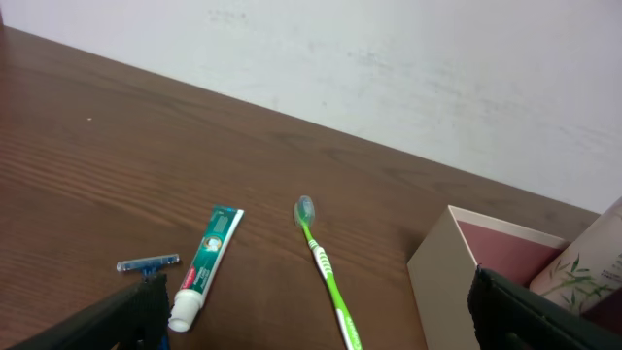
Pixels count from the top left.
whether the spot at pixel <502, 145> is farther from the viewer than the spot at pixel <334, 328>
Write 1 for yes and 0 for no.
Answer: 1
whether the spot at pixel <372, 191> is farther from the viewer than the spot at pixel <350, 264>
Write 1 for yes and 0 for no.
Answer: 1
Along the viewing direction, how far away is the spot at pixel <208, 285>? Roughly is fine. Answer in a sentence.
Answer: The range from the camera to the spot at pixel <208, 285> is 254 millimetres.
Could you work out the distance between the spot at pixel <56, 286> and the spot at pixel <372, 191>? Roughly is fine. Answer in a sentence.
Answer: The real-world distance between the spot at pixel <56, 286> and the spot at pixel <372, 191> is approximately 377 millimetres.
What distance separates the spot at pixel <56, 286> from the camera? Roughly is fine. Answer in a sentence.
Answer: The depth at the spot at pixel <56, 286> is 231 millimetres.
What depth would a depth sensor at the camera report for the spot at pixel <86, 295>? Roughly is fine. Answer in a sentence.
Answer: Along the camera's viewing axis, the spot at pixel <86, 295> is 232 millimetres out.
